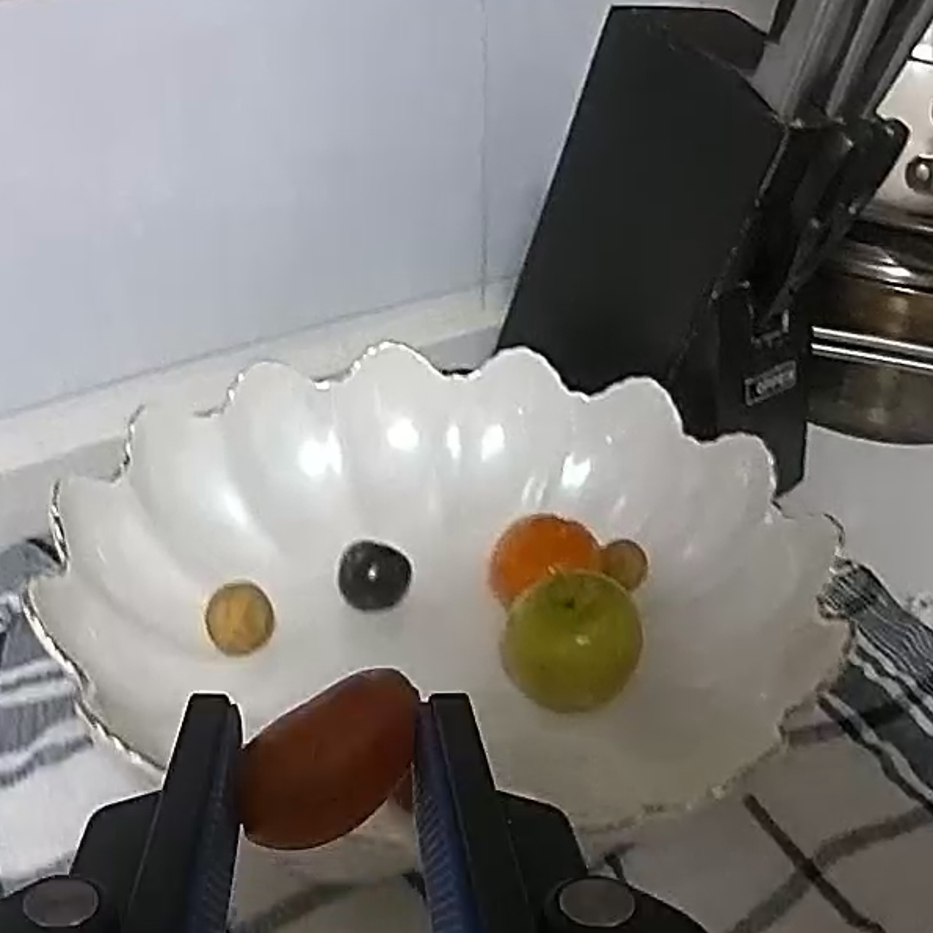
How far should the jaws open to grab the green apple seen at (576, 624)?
4.9 cm
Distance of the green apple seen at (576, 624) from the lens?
31.3 cm
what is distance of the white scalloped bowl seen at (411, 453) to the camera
44.1 cm
